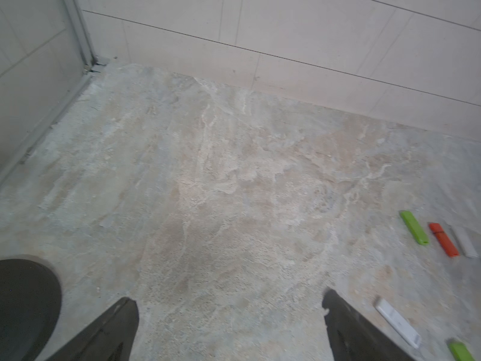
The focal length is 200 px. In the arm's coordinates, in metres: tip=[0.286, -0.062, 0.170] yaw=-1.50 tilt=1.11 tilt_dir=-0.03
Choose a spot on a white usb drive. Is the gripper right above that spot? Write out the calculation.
White usb drive: pixel (399, 324)
Going straight down, the gripper lands at: (206, 327)
Gap right in the image ≈ 0.244 m
Gap up in the image ≈ 0.004 m
Image right, in the arm's axes = (cos(yaw), sin(yaw)) = (cos(-1.50), sin(-1.50)) = (0.071, -0.997)
Image up, in the arm's axes = (-sin(yaw), cos(yaw)) = (0.997, 0.071)
Move = gap right × image right + gap up × image up = 0.244 × (0.071, -0.997) + 0.004 × (0.997, 0.071) = (0.021, -0.243) m
Goal = tip + move = (0.286, -0.062) + (0.021, -0.243) = (0.307, -0.305) m
Distance to move = √(0.021² + (-0.243)²) = 0.244 m
Lined up (within 0.02 m)? 0.244 ≥ 0.02, so no
